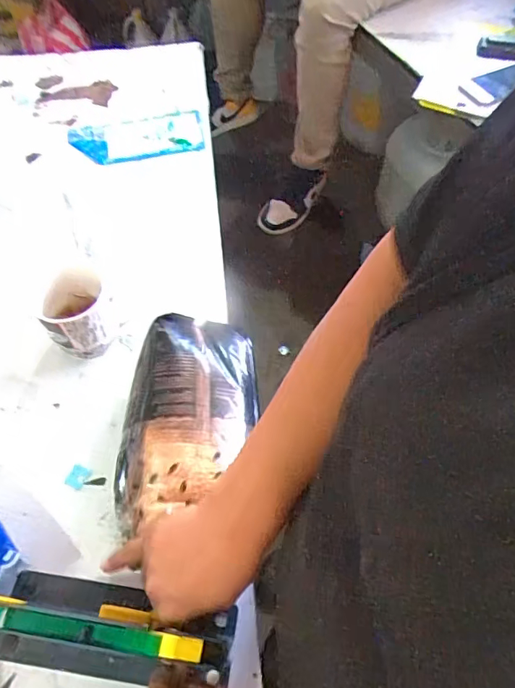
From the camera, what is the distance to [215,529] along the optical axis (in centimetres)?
34.6

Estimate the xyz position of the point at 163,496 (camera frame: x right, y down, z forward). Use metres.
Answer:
(-0.076, 0.124, 0.388)

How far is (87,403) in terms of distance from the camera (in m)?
0.57

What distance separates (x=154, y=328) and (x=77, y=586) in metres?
0.27

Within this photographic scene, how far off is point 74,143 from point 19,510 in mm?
617

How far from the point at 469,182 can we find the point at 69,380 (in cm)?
49.4

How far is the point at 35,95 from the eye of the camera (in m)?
0.92

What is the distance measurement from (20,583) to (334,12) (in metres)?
1.14

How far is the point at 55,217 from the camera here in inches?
30.82

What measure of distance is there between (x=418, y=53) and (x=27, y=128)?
2.533 feet

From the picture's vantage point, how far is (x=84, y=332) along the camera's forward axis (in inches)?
21.72

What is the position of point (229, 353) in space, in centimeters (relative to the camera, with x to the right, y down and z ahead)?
(-2.8, 1.0, 48.0)

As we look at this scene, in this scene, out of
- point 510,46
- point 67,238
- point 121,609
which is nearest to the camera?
point 121,609

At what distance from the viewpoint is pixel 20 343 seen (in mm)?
627

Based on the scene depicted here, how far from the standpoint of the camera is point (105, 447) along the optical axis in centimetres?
54.0

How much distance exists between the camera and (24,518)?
49.9 centimetres

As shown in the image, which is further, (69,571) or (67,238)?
(67,238)

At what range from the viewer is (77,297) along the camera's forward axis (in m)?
0.60

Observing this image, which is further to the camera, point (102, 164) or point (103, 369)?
point (102, 164)

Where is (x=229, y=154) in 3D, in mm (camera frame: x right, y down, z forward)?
(-53, -362, 914)

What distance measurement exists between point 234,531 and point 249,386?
0.513 feet

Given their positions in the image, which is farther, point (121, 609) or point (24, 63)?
point (24, 63)

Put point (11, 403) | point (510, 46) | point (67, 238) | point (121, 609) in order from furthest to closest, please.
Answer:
point (510, 46) → point (67, 238) → point (11, 403) → point (121, 609)
